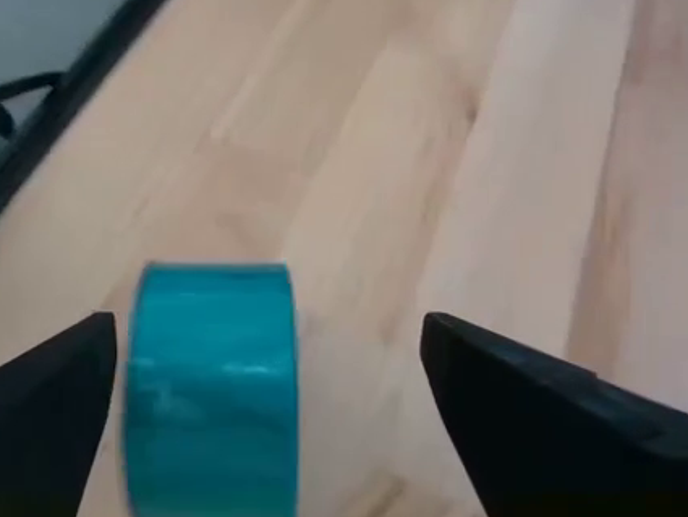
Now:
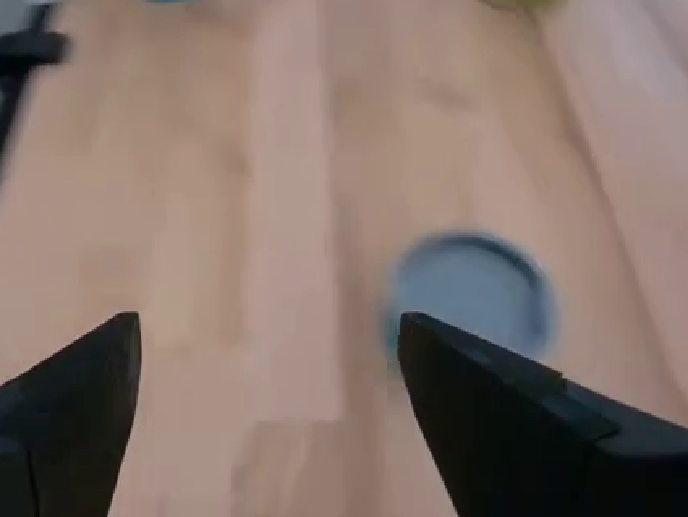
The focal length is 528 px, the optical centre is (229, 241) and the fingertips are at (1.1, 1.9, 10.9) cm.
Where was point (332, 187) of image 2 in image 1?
[604, 173]
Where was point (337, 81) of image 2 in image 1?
[652, 35]
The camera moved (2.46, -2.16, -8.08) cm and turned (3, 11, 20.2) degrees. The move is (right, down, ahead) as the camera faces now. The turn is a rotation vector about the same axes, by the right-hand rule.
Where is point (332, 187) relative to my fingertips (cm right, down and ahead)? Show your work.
Same point in image 1: (604, 173)
Lens distortion: small
Without the rotation = (604, 173) rotated by (-3, -11, -20.2) degrees = (432, 111)
Parallax in x = 432 − 332 = 100 px
Pixels from centre = 432 − 229 = 203 px
Depth = (focal length × move right − pixels from centre × move ahead) ÷ parallax = (528 × 2.46 − 203 × (-8.08)) ÷ 100 = (1298.88 − (-1640.24)) ÷ 100 = 2939.12 ÷ 100 = 29.4 cm
Right of the camera = (x − centre x) × depth ÷ focal length = (332 − 229) × 29.4 ÷ 528 = 5.7 cm
Down from the camera = (y − centre y) × depth ÷ focal length = (187 − 241) × 29.4 ÷ 528 = -3.0 cm
From the fingertips = (right, down, depth) − fingertips = (5.7, -3.0, 29.4) − (1.1, 1.9, 10.9) = (4.6, -4.9, 18.5) cm
Would closing now pinch that exact spot? no
